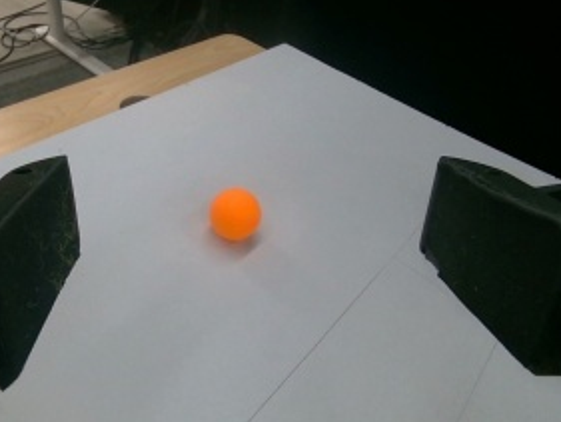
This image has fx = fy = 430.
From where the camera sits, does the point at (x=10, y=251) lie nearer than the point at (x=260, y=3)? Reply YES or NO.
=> YES
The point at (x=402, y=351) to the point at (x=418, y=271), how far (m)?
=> 0.081 metres
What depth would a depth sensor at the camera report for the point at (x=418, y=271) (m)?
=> 0.366 metres
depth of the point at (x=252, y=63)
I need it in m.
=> 0.568 metres
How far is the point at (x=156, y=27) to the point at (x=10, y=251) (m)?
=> 1.983 metres
